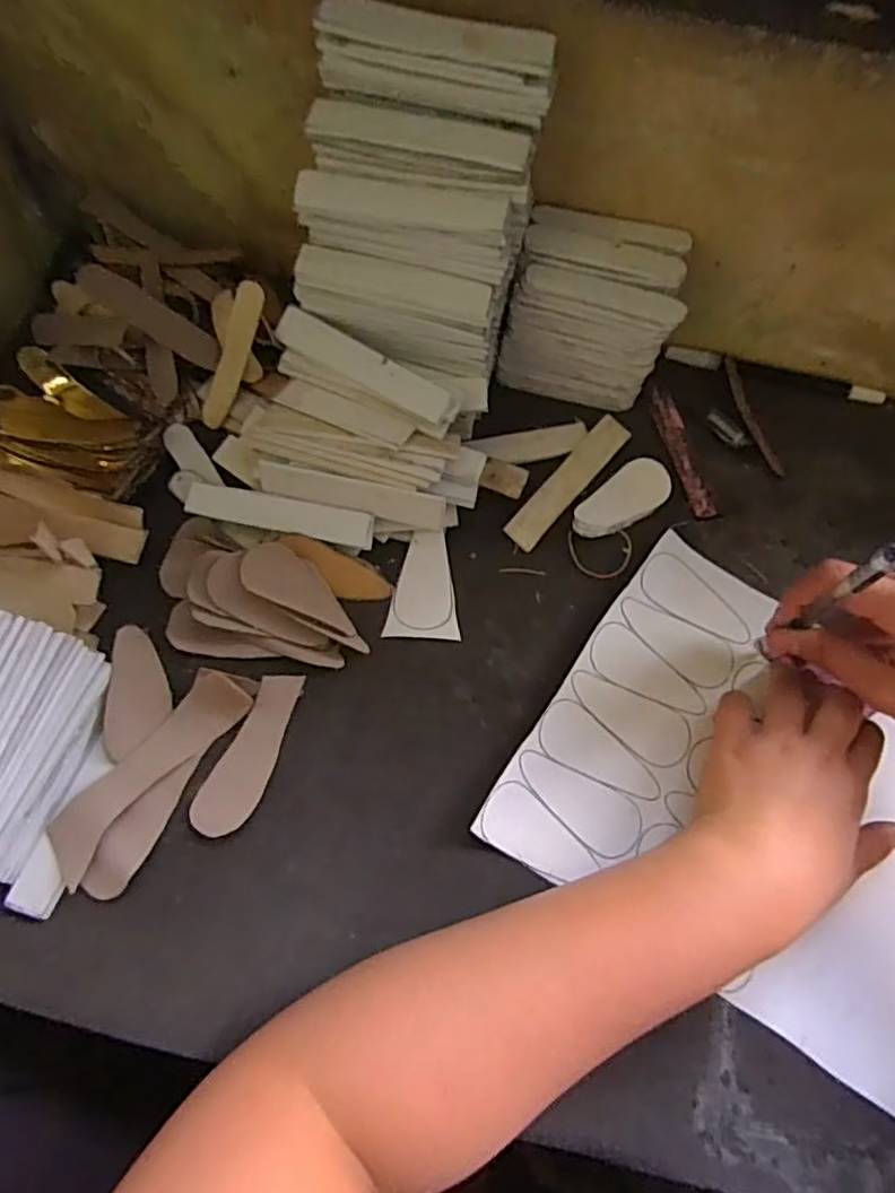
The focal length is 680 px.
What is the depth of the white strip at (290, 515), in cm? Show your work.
Edges: (187, 495), (373, 534)
Real size ≈ 10.9 cm
Size in the image = √((373 - 187)² + (534 - 495)²) = 190 px
Depth = focal length × real size / size in the image = 680 × 10.9 / 190 = 39.0 cm
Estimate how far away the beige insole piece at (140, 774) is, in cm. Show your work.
Edges: (234, 680), (56, 863)
Real size ≈ 12.7 cm
Size in the image = √((234 - 56)² + (863 - 680)²) = 255 px
Depth = focal length × real size / size in the image = 680 × 12.7 / 255 = 33.9 cm
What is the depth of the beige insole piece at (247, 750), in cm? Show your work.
Edges: (297, 676), (205, 837)
Real size ≈ 9.5 cm
Size in the image = √((297 - 205)² + (837 - 676)²) = 185 px
Depth = focal length × real size / size in the image = 680 × 9.5 / 185 = 34.9 cm
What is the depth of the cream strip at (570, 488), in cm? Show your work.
Edges: (620, 423), (514, 544)
Real size ≈ 10.0 cm
Size in the image = √((620 - 514)² + (544 - 423)²) = 161 px
Depth = focal length × real size / size in the image = 680 × 10.0 / 161 = 42.2 cm
